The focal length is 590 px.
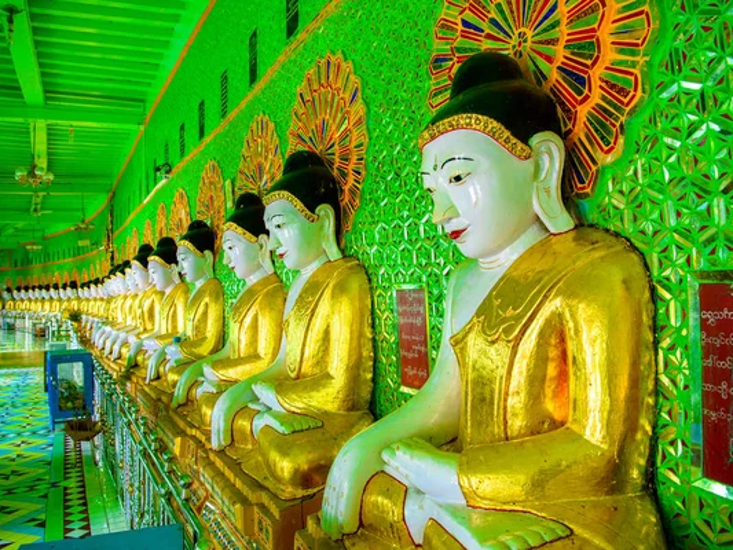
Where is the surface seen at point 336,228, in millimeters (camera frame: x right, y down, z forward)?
(-140, -212, 2741)

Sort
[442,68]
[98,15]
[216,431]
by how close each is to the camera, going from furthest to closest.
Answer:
[98,15], [216,431], [442,68]

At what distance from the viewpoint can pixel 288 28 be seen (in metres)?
3.44

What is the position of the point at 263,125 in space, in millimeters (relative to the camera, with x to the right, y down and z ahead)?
(-668, -966, 3848)

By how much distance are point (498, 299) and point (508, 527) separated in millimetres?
554

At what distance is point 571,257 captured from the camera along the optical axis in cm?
139

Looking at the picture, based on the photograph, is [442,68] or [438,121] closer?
[438,121]

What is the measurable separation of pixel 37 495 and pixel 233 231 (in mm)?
3307

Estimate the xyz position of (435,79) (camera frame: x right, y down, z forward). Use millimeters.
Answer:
(242, -691, 2099)

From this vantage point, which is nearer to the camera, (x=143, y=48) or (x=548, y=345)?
(x=548, y=345)

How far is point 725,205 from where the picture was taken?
4.00 feet

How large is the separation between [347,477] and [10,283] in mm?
34015

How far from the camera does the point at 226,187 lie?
4751 mm

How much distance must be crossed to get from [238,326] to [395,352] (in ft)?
4.10

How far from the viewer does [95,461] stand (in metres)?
6.12

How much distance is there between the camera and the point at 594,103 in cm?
150

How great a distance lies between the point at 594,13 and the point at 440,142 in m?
0.50

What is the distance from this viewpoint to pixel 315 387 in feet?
7.48

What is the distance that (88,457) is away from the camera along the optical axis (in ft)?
20.7

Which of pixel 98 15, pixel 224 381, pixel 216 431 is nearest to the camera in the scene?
pixel 216 431

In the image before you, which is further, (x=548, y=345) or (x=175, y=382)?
(x=175, y=382)

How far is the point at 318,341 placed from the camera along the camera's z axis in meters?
2.44

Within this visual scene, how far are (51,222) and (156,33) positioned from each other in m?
16.7
